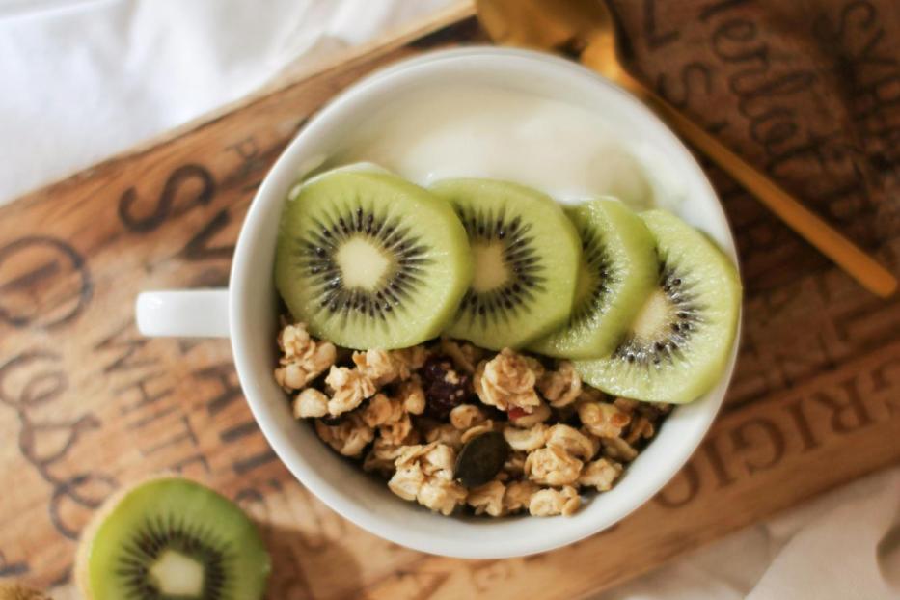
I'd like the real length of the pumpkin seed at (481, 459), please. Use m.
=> 0.015 m.
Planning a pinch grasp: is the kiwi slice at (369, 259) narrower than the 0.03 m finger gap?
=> Nope.
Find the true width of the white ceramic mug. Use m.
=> 0.120 m.
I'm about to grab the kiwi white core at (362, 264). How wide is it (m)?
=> 0.013 m.
